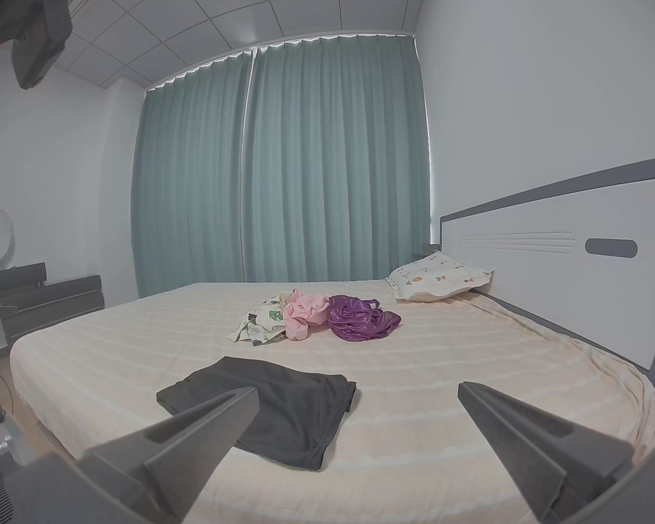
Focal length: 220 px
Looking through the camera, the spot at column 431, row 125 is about 5 feet away.
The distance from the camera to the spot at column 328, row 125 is 6 feet.
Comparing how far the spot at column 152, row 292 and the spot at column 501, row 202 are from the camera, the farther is the spot at column 152, row 292.
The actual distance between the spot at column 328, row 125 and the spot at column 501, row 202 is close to 5 feet.
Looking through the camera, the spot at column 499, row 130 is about 2 feet away.
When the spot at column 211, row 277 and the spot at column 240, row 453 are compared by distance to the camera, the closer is the spot at column 240, row 453.
